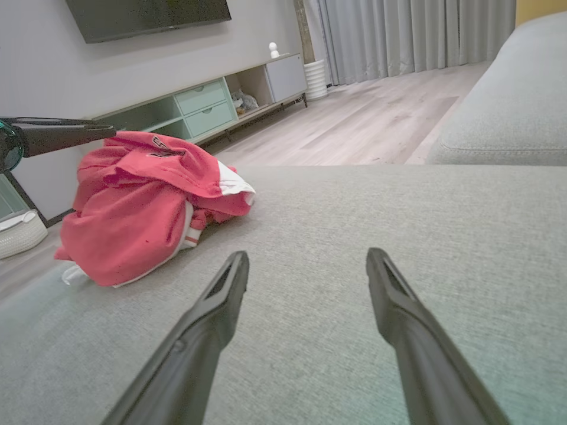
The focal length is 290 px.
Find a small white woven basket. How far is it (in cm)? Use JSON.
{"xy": [13, 239], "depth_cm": 150.6}
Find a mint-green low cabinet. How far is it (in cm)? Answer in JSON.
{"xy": [203, 103], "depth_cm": 206.2}
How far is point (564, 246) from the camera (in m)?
0.164
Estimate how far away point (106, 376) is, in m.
0.183
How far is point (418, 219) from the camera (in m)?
0.225
